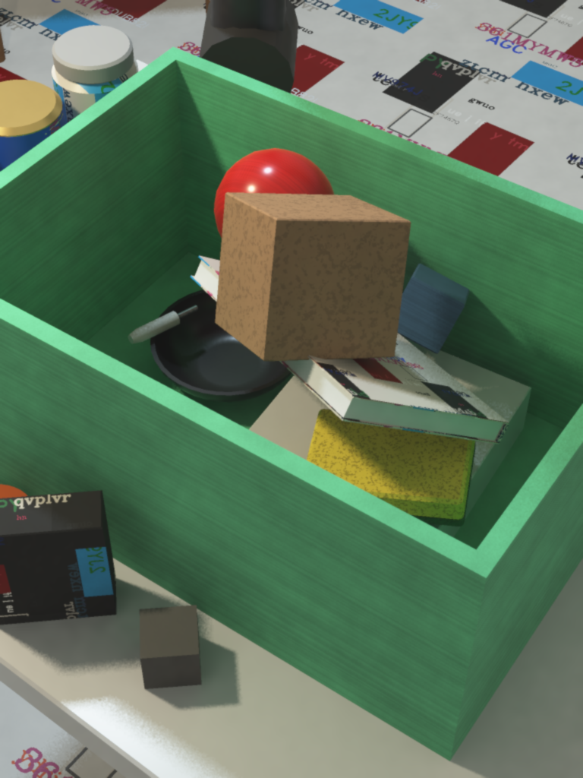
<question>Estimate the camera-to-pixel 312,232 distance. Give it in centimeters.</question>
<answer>around 67.2 cm</answer>
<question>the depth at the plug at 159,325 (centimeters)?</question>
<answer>around 87.4 cm</answer>
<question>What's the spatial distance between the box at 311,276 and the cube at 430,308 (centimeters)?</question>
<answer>around 14.6 cm</answer>
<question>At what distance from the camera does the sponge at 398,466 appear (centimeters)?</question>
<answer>around 74.5 cm</answer>
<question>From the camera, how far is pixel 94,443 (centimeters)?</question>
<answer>around 71.6 cm</answer>
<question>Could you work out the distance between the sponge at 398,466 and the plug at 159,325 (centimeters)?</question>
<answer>around 21.6 cm</answer>
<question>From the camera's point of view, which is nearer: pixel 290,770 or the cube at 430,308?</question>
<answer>pixel 290,770</answer>
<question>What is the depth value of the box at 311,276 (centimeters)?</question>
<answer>around 68.0 cm</answer>
